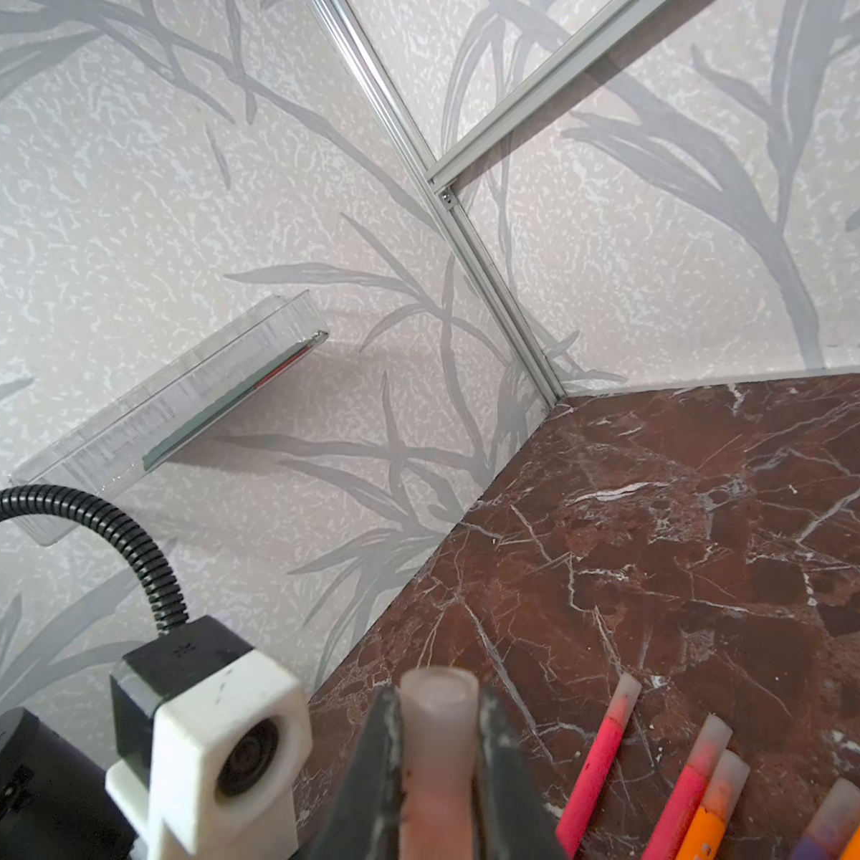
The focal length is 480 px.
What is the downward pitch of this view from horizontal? 18 degrees
